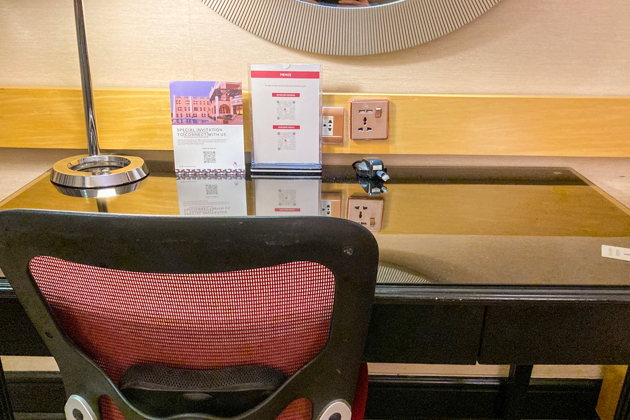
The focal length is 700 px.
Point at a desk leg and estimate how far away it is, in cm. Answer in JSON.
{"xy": [514, 399], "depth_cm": 165.3}
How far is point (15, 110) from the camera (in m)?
1.459
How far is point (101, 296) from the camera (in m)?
0.851
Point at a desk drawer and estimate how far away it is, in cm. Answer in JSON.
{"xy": [570, 333], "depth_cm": 108.8}
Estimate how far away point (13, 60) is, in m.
1.455
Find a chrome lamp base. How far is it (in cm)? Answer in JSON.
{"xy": [98, 170], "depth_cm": 138.5}
